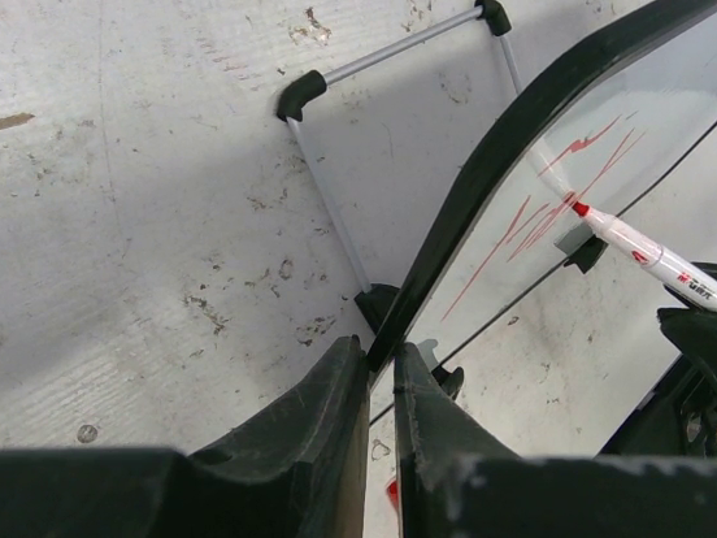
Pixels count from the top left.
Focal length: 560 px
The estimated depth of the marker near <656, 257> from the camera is 17.3 cm.
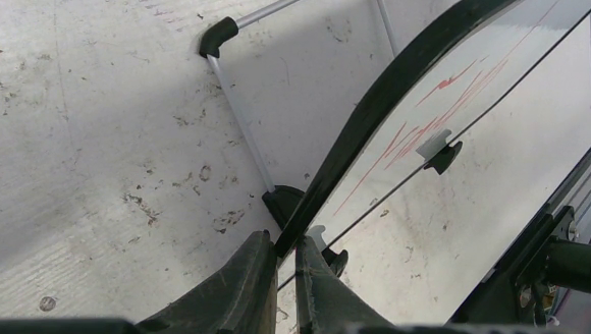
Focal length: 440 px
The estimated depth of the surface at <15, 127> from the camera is 18.6 cm.
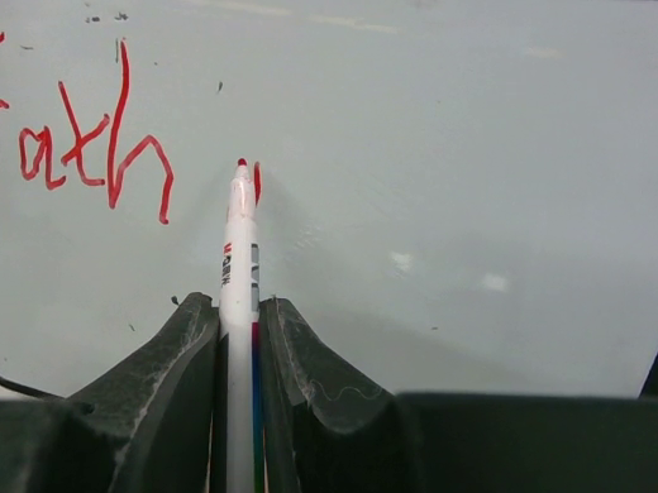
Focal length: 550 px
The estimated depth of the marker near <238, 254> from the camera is 14.3 cm.
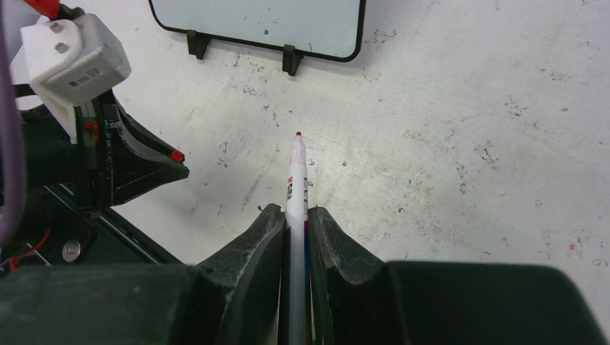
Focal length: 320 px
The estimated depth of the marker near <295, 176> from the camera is 15.1 cm.
